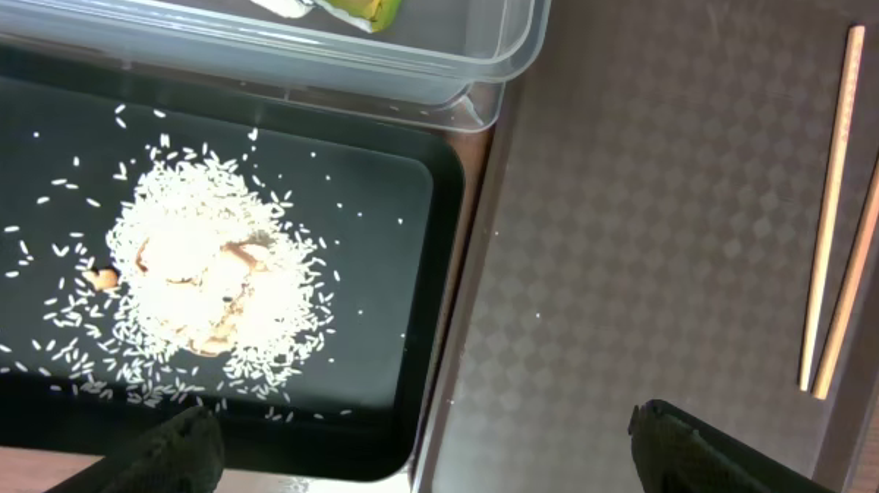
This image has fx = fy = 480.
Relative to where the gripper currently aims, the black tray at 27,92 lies 20.6 cm left and 4.3 cm up.
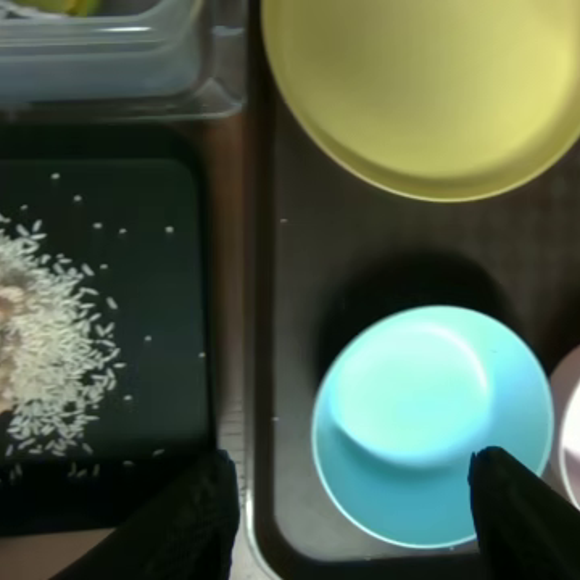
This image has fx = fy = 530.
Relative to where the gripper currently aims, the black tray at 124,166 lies 11.4 cm left and 1.2 cm up.
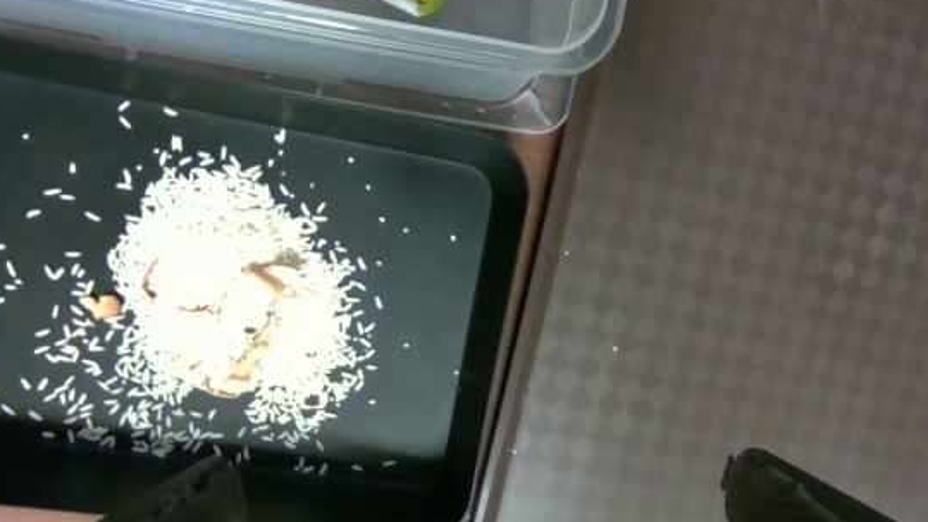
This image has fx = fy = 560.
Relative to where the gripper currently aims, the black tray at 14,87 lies 20.6 cm left and 4.3 cm up.
